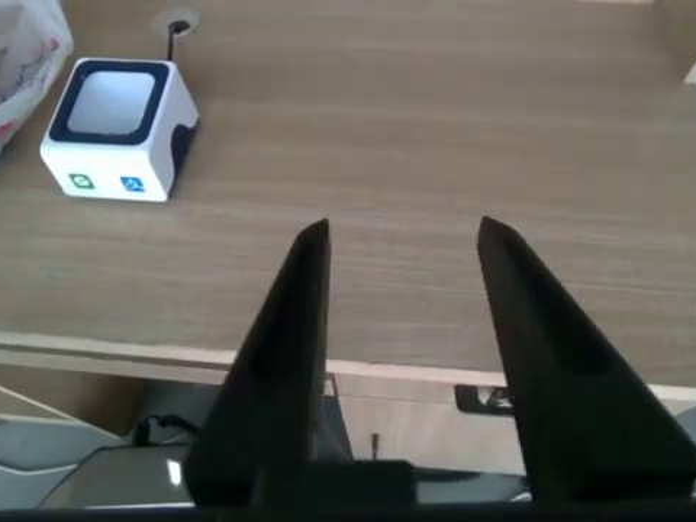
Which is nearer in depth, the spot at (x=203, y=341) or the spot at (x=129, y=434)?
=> spot at (x=203, y=341)
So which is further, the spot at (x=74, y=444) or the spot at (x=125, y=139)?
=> spot at (x=74, y=444)
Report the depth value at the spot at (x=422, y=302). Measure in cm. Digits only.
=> 37.4
